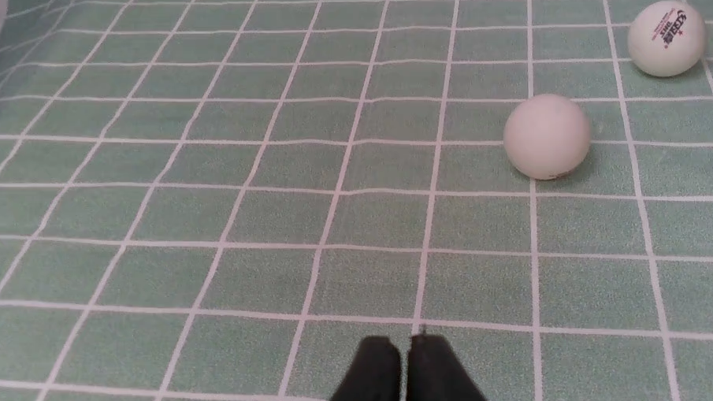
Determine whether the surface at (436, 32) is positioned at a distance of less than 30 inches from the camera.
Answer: Yes
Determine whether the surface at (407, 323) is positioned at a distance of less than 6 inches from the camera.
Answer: No
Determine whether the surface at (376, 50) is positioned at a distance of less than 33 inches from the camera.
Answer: Yes
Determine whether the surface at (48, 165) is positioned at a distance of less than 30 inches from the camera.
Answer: Yes
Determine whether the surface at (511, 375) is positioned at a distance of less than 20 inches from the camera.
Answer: Yes
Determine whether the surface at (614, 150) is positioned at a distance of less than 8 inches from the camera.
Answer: No
